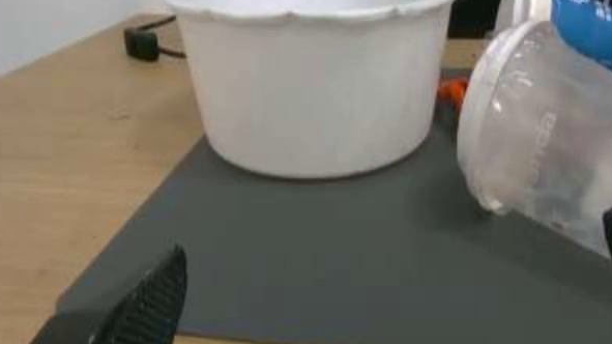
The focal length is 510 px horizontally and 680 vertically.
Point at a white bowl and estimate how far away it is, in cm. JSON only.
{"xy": [314, 56], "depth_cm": 30.8}
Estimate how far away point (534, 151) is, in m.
0.255
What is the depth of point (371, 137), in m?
0.347
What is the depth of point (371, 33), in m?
0.309
